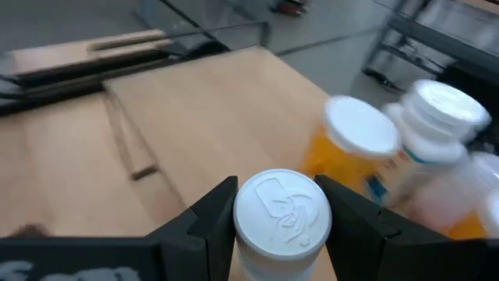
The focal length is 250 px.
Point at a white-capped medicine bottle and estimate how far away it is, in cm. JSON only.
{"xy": [282, 210], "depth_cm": 8.0}
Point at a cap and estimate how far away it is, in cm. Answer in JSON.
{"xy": [243, 215], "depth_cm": 7.9}
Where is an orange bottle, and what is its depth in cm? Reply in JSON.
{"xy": [348, 148], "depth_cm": 13.5}
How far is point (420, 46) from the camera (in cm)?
216.3
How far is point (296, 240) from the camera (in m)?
0.074
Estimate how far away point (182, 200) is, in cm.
16.9
